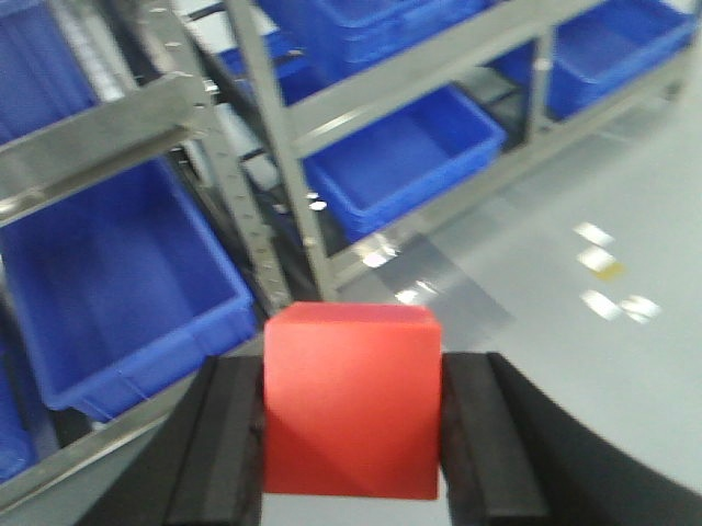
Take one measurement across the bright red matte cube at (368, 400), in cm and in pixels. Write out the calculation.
True size: about 3.4 cm
Edges: (263, 399), (440, 402)
Size in the image = sqrt((440 - 263)^2 + (402 - 399)^2) = 177 px
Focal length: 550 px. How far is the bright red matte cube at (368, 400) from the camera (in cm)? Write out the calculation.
Distance = focal length * true size / size in the image = 550 * 3.4 / 177 = 10.6 cm
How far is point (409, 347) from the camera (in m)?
0.105
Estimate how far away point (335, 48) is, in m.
1.025
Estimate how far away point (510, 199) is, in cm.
139.7
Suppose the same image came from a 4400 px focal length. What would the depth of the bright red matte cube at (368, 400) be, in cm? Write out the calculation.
Distance = focal length * true size / size in the image = 4400 * 3.4 / 177 = 84.5 cm
